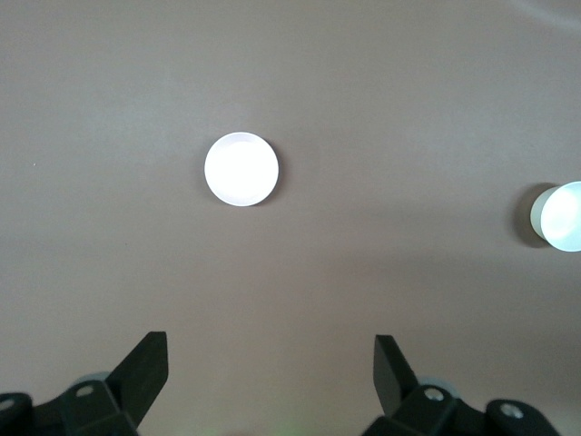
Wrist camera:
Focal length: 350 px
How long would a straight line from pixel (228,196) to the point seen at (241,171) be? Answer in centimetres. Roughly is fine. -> around 5 centimeters
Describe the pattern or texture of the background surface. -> Plain and smooth, with a faint sheen
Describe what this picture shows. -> Two white, round-topped objects stand out against a plain greyish-beige surface, with the black fingers of a gripper visible at the bottom edge.
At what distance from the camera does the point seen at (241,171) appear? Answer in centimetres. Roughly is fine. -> around 61 centimeters
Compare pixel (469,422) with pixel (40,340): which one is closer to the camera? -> pixel (469,422)
